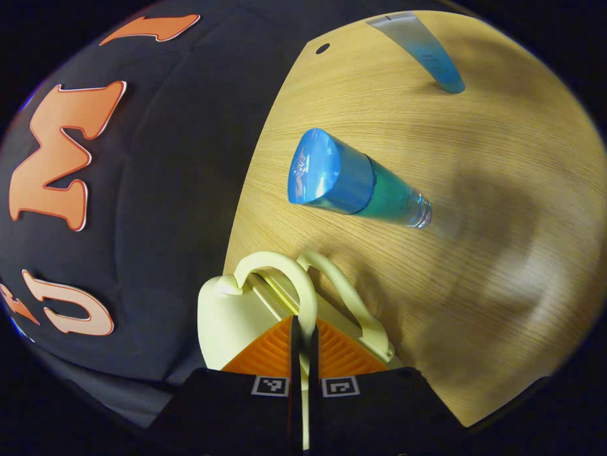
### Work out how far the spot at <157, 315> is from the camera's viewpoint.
~50.9 centimetres

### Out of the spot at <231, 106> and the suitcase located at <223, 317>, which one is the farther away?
The spot at <231, 106>

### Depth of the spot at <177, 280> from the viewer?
~52.6 centimetres

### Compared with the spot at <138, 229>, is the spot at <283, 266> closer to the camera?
Yes

